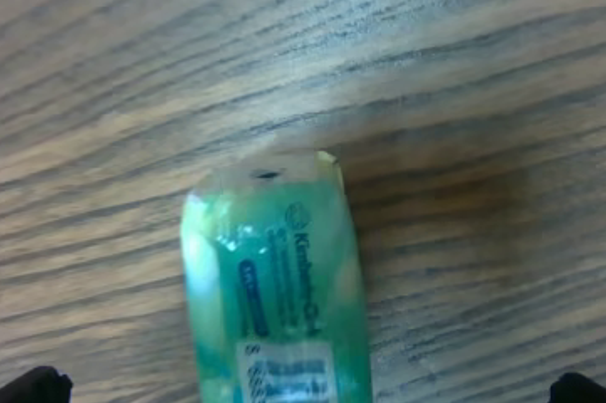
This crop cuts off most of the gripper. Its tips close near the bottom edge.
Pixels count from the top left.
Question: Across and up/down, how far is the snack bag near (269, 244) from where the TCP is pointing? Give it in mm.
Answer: Slide 8 mm to the left and 29 mm up.

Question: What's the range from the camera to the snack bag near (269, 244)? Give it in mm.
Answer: Its depth is about 85 mm.

